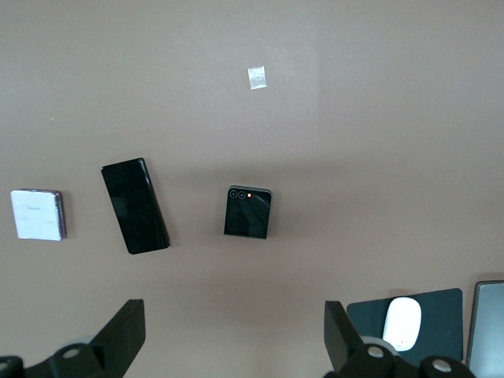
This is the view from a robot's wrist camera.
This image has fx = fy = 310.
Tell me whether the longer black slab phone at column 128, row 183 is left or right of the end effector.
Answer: Left.
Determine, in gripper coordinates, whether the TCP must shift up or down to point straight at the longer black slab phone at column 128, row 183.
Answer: Up.
